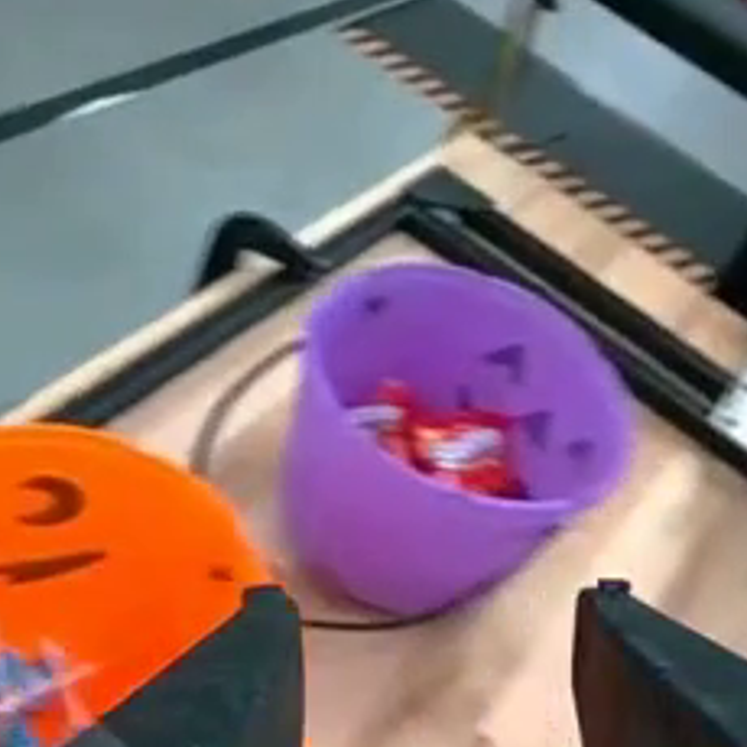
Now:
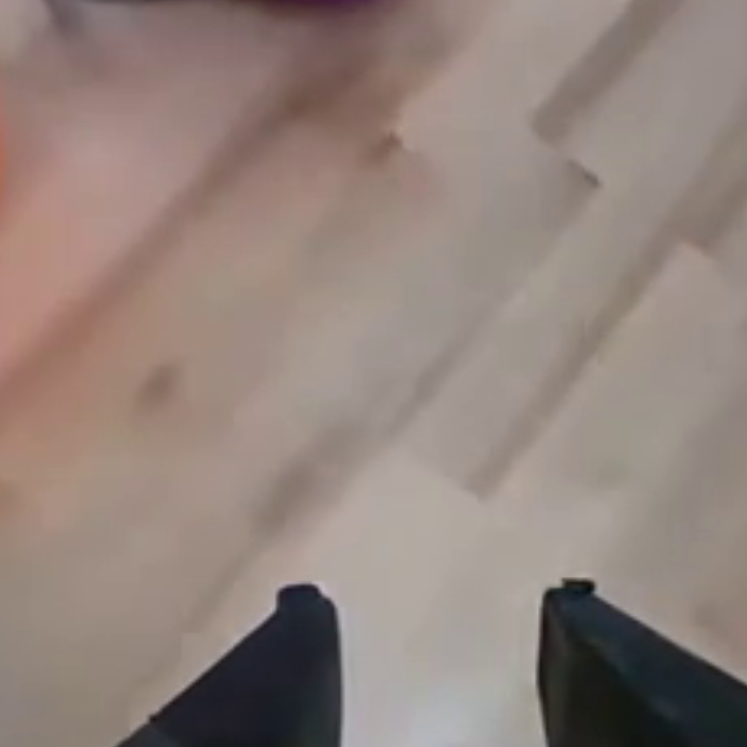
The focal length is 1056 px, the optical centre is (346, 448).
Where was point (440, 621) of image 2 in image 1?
out of view
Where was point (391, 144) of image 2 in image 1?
[485, 746]
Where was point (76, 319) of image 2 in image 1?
out of view
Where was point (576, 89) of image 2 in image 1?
hidden
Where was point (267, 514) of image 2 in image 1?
out of view
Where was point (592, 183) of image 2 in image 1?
out of view
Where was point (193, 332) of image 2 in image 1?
out of view
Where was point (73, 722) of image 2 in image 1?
out of view
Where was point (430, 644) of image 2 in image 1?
out of view
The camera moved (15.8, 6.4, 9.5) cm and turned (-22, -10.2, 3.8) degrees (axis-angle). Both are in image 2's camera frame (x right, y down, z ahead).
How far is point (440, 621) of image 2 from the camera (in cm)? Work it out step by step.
Match in image 1: out of view, so can't triangulate
Depth by eye ≈ 39.3 cm
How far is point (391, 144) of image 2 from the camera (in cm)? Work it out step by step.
Match in image 1: (485, 746)
Lens distortion: small
Without the rotation = (485, 746) rotated by (22, 10.2, -3.8) degrees = (684, 319)
Disparity in x = 684 − 391 = 293 px
Pixels from centre = 684 − 346 = 338 px
Depth = (focal length × move right − pixels from centre × move ahead) / disparity = (1056 × 15.8 − 338 × 9.5) / 293 = (16684.8 − 3211) / 293 = 13473.8 / 293 = 46.0 cm
